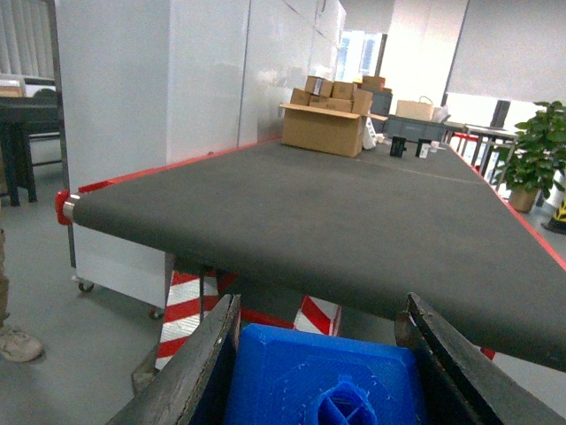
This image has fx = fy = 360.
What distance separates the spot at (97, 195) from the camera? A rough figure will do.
Depth: 99 centimeters.
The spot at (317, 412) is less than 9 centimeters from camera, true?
yes
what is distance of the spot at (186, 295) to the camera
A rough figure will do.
I'd estimate 121 centimeters.
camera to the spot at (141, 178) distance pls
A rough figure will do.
118 centimeters or so.
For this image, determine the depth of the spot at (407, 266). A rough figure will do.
Roughly 81 centimeters.
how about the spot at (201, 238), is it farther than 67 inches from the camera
no
